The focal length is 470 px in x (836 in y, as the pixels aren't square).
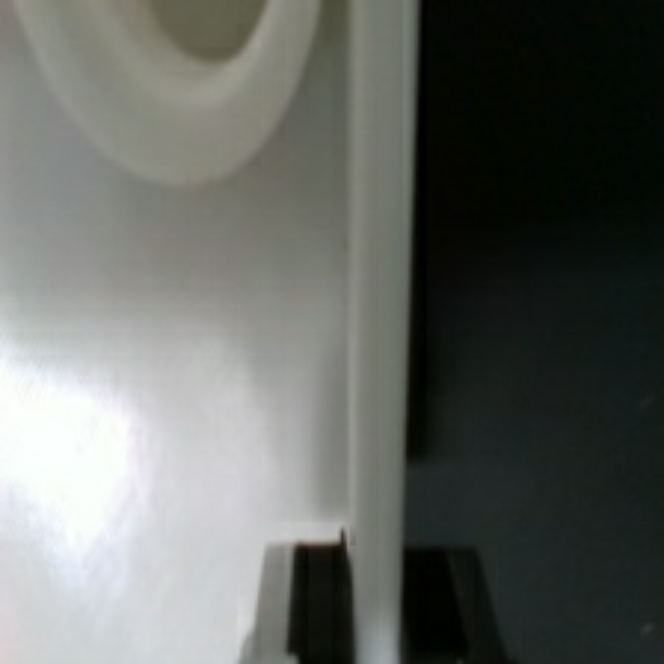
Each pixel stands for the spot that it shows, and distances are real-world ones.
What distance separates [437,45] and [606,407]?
5.5 cm

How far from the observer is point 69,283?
7.3 centimetres

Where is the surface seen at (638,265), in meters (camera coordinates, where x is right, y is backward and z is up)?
(0.057, -0.089, 0.007)

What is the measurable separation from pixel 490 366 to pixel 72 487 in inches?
3.06

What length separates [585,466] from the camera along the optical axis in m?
0.099

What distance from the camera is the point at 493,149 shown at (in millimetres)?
83

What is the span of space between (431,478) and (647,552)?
0.167 feet

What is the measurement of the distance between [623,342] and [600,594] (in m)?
0.036

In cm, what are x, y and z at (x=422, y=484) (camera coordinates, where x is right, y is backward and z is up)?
(1.8, -9.9, -1.9)

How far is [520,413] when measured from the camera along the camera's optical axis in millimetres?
95

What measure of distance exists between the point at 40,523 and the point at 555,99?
9.9 cm

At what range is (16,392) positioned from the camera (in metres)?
0.077

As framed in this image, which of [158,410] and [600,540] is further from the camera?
[600,540]

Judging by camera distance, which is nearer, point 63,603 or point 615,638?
point 63,603

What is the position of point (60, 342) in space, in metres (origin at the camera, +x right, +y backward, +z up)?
(-0.044, -0.075, -0.001)

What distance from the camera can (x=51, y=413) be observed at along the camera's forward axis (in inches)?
3.06

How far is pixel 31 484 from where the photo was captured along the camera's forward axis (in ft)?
0.264

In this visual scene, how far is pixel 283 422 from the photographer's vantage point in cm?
8.0

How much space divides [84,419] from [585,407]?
94mm

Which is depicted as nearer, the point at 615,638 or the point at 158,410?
the point at 158,410

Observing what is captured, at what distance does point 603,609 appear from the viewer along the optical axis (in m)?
0.108
